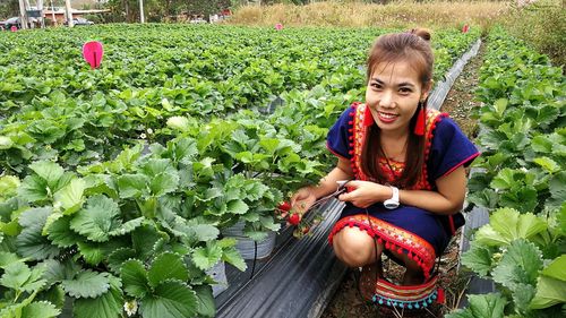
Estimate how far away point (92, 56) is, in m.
5.062
